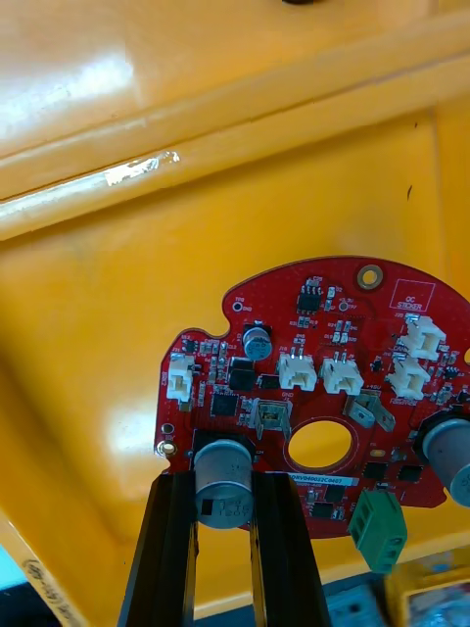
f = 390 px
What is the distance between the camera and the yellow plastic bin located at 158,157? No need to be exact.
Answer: 16 cm.
